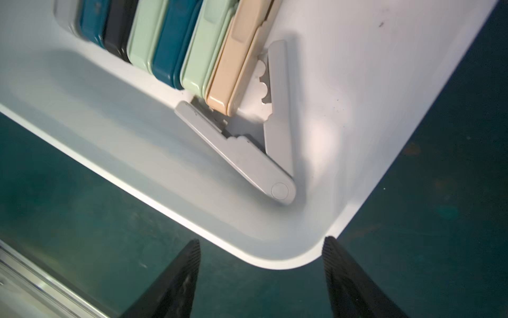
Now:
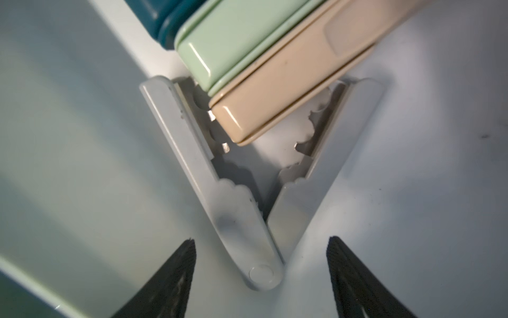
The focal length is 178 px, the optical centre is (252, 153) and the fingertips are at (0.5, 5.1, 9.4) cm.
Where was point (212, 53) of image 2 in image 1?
[195, 77]
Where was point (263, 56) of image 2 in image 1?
[215, 64]
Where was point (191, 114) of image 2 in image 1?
[200, 112]
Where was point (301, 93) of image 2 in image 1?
[238, 69]
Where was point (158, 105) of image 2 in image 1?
[182, 114]
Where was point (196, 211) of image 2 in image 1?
[228, 173]
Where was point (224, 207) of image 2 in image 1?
[236, 153]
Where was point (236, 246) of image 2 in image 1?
[254, 177]
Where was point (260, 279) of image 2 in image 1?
[281, 195]
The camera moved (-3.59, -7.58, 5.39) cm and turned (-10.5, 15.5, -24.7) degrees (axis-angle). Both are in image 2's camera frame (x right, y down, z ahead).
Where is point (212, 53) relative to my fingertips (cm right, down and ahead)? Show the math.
In image 1: (195, 77)
Lens distortion: small
Without the rotation = (195, 77) rotated by (10.5, -15.5, 24.7) degrees = (183, -10)
Shift in y = -10 - 53 = -63 px
Pixels from centre = -10 - 153 = -163 px
Depth = (focal length × move down - pixels from centre × move ahead) / shift = (178 × (-7.58) - (-163) × 5.39) / (-63) = (-1349.24 - (-878.57)) / (-63) = -470.67 / (-63) = 7.5 cm
Right of the camera ≈ -1.7 cm
Down from the camera ≈ -3.9 cm
Offset = (right, down, depth) - fingertips = (-1.7, -3.9, 7.5) - (0.5, 5.1, 9.4) = (-2.2, -9.0, -1.9) cm
If I closed now, would that point be between the fingertips? no
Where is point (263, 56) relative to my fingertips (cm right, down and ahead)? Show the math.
In image 1: (215, 64)
Lens distortion: small
Without the rotation = (215, 64) rotated by (10.5, -15.5, 24.7) degrees = (213, -10)
Shift in y = -10 - 56 = -66 px
Pixels from centre = -10 - 153 = -163 px
Depth = (focal length × move down - pixels from centre × move ahead) / shift = (178 × (-7.58) - (-163) × 5.39) / (-66) = (-1349.24 - (-878.57)) / (-66) = -470.67 / (-66) = 7.1 cm
Right of the camera ≈ 0.4 cm
Down from the camera ≈ -3.6 cm
Offset = (right, down, depth) - fingertips = (0.4, -3.6, 7.1) - (0.5, 5.1, 9.4) = (-0.1, -8.7, -2.3) cm
If I closed now, would that point be between the fingertips? no
